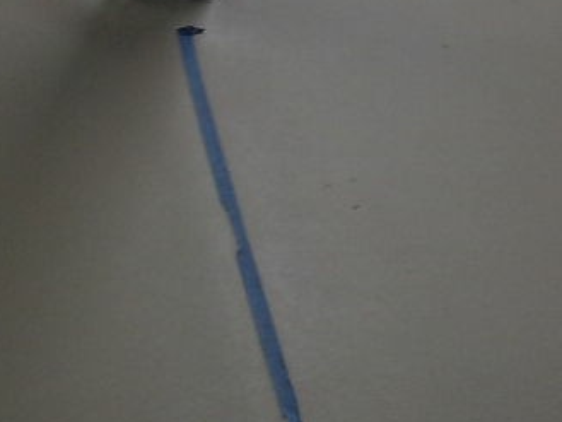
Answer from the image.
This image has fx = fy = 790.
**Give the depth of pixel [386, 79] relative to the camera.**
0.543 meters

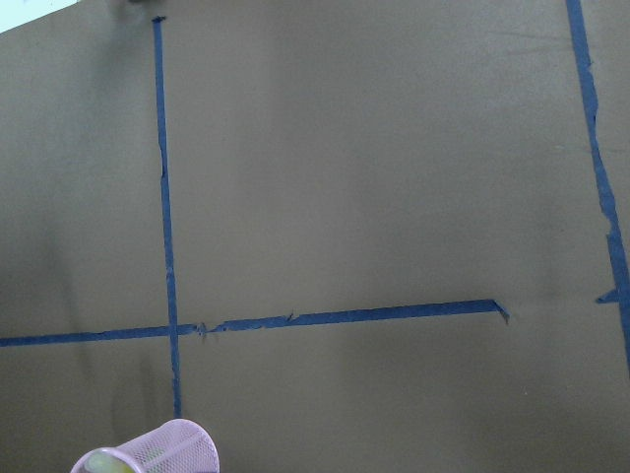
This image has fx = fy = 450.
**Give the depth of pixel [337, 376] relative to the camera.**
0.399 meters

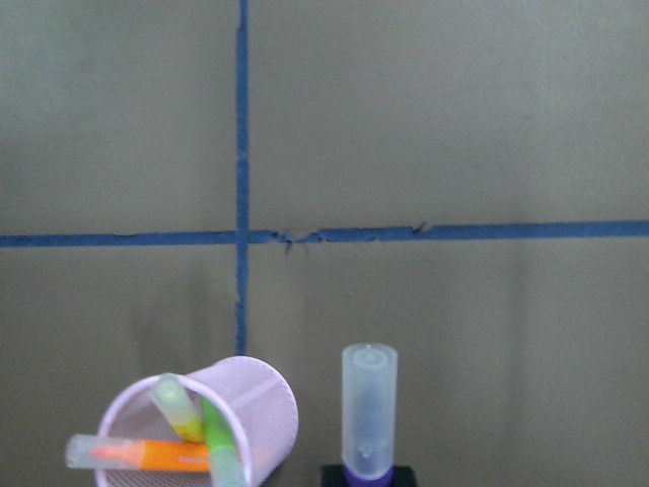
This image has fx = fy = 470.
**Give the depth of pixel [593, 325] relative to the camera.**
0.290 meters

